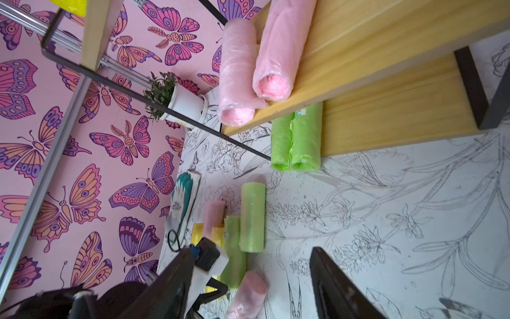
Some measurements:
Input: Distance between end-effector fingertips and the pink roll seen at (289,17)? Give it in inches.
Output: 8.0
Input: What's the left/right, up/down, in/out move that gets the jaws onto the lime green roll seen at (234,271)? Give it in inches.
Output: 1.4 to the left / 11.0 down / 6.7 forward
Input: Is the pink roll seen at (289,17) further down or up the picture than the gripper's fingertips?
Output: up
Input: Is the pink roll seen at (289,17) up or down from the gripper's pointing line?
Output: up
